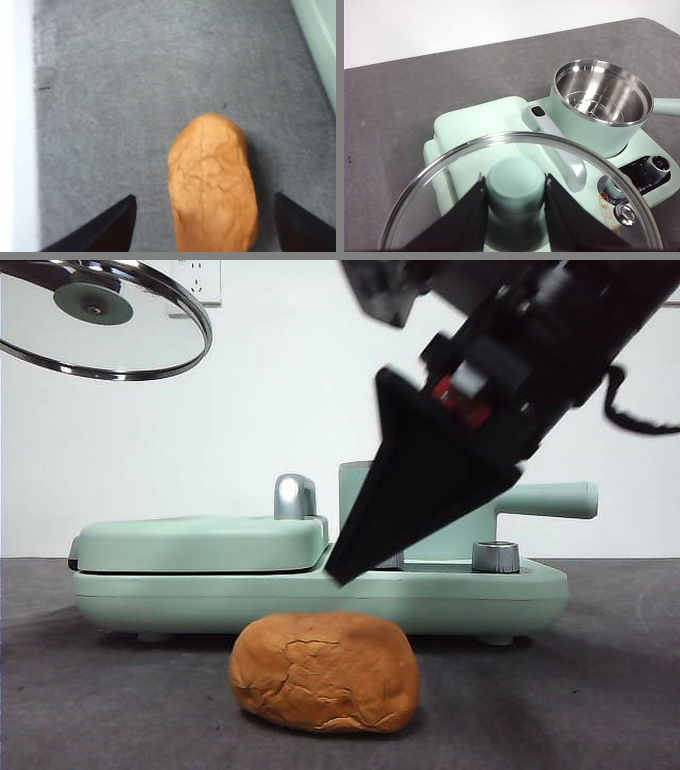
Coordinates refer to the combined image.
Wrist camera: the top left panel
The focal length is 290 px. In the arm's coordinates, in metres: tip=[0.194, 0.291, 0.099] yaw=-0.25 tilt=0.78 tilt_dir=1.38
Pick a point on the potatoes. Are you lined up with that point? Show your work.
Potatoes: at (212, 190)
Spot straight below the gripper: (209, 213)
Offset right in the image ≈ 0.002 m
Offset up in the image ≈ 0.012 m
Image right, in the arm's axes = (cos(yaw), sin(yaw)) = (cos(-0.25), sin(-0.25)) = (0.969, -0.247)
Image up, in the arm's axes = (-sin(yaw), cos(yaw)) = (0.247, 0.969)
Move = offset right * image right + offset up * image up = 0.002 * (0.969, -0.247) + 0.012 * (0.247, 0.969) = (0.005, 0.011) m
Goal = tip + move = (0.194, 0.291) + (0.005, 0.011) = (0.199, 0.302) m
Distance to move = sqrt(0.005^2 + 0.011^2) = 0.012 m
Lined up (within 0.02 m)? 0.012 < 0.02, so yes
